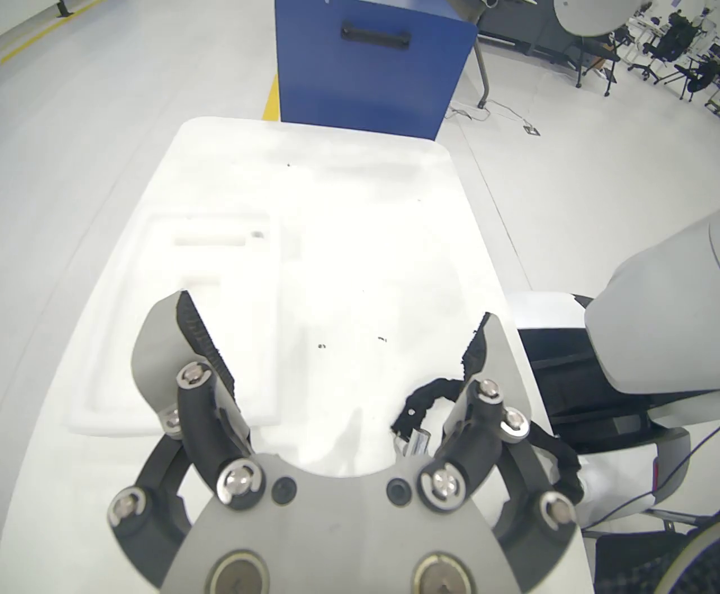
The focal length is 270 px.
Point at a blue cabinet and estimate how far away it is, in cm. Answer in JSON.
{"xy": [372, 68], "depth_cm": 56.5}
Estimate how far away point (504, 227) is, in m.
1.49
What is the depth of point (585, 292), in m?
1.34
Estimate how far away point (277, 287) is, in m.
0.35
